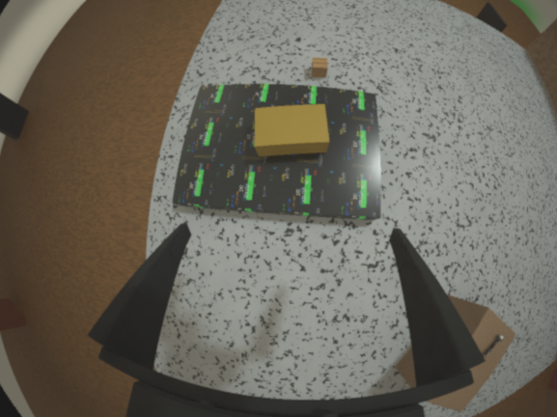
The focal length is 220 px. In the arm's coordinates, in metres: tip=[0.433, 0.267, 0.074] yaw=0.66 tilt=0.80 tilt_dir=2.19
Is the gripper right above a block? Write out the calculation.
Block: pixel (291, 129)
Going straight down, the gripper lands at: (292, 235)
Gap right in the picture ~ -0.002 m
Gap up in the picture ~ 0.097 m
Picture right, in the arm's axes = (cos(yaw), sin(yaw)) = (cos(0.66), sin(0.66)) = (0.790, 0.613)
Picture up, in the arm's axes = (-sin(yaw), cos(yaw)) = (-0.613, 0.790)
Move = gap right * picture right + gap up * picture up = -0.002 * (0.790, 0.613) + 0.097 * (-0.613, 0.790) = (-0.061, 0.075) m
New position = tip + move = (0.433, 0.267) + (-0.061, 0.075) = (0.372, 0.342) m
Length of the move = sqrt((-0.061)**2 + 0.075**2) = 0.097 m
Lined up (within 0.02 m)? 0.097 >= 0.02, so no
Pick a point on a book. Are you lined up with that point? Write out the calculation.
Book: pixel (281, 179)
Going straight down, the gripper lands at: (292, 235)
Gap right in the picture ~ -0.011 m
Gap up in the picture ~ 0.056 m
Picture right, in the arm's axes = (cos(yaw), sin(yaw)) = (cos(0.66), sin(0.66)) = (0.790, 0.613)
Picture up, in the arm's axes = (-sin(yaw), cos(yaw)) = (-0.613, 0.790)
Move = gap right * picture right + gap up * picture up = -0.011 * (0.790, 0.613) + 0.056 * (-0.613, 0.790) = (-0.043, 0.037) m
New position = tip + move = (0.433, 0.267) + (-0.043, 0.037) = (0.390, 0.304) m
Length of the move = sqrt((-0.043)**2 + 0.037**2) = 0.057 m
Lined up (within 0.02 m)? 0.057 >= 0.02, so no
